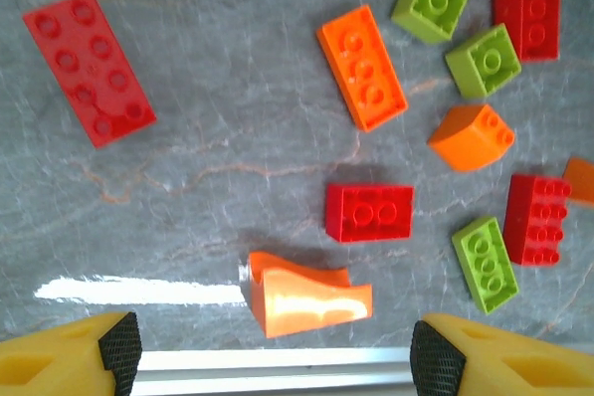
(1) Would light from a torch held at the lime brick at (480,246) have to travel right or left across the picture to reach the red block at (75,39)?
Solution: Left.
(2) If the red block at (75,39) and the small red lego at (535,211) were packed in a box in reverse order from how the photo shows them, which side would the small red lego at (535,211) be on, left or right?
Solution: Left.
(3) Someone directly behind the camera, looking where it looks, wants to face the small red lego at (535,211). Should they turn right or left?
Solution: Right.
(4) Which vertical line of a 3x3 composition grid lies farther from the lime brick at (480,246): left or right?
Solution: Left.
